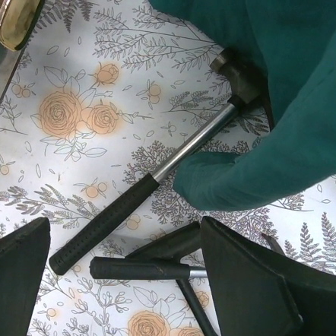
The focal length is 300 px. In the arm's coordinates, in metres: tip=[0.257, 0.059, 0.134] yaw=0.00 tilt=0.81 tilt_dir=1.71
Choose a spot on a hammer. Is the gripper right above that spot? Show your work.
Hammer: pixel (135, 194)
Where the gripper would land: (144, 199)
Error right in the image ≈ -0.007 m
Error up in the image ≈ 0.004 m
Image right, in the arm's axes = (cos(yaw), sin(yaw)) = (cos(0.00), sin(0.00)) = (1.000, 0.000)
Image up, in the arm's axes = (-sin(yaw), cos(yaw)) = (0.000, 1.000)
Move = error right × image right + error up × image up = -0.007 × (1.000, 0.000) + 0.004 × (0.000, 1.000) = (-0.007, 0.004) m
Target = tip + move = (0.257, 0.059) + (-0.007, 0.004) = (0.250, 0.063) m
Length of the move = √((-0.007)² + 0.004²) = 0.008 m
Lined up (within 0.02 m)? 0.008 < 0.02, so yes
